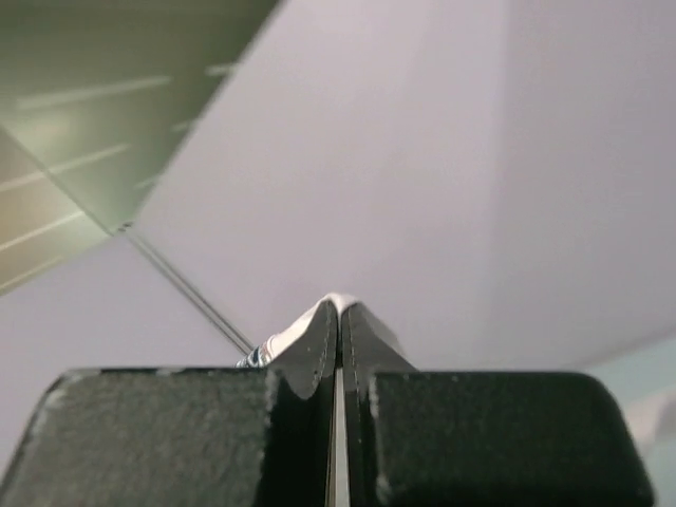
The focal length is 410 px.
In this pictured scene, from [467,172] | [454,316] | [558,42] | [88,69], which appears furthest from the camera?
[88,69]

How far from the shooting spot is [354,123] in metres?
0.746

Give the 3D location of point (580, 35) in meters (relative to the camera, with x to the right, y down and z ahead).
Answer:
(0.359, -0.307, 0.585)

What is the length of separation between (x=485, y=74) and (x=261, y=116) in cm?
41.4

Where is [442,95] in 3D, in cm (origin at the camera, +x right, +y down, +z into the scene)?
(18.0, -25.4, 67.9)

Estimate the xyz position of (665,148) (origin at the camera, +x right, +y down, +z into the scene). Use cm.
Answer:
(51.8, -15.2, 62.1)

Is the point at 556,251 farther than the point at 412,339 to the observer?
No

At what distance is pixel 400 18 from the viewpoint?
637mm

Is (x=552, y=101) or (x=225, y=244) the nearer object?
(x=552, y=101)

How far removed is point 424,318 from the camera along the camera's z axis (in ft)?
3.002

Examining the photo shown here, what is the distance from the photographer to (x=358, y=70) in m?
0.696

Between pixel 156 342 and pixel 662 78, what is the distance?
110.3 centimetres

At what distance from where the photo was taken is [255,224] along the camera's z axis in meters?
0.928

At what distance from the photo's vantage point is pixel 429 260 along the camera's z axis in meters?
0.840

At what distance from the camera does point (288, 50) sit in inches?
28.17

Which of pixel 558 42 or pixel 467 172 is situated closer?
pixel 558 42

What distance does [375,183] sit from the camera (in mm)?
793

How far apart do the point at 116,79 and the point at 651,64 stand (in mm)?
1293

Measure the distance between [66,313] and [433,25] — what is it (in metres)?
0.947

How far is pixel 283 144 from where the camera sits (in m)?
0.810

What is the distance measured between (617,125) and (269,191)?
63.9 centimetres

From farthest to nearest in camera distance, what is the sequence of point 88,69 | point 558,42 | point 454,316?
point 88,69, point 454,316, point 558,42

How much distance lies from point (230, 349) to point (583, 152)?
3.025 ft
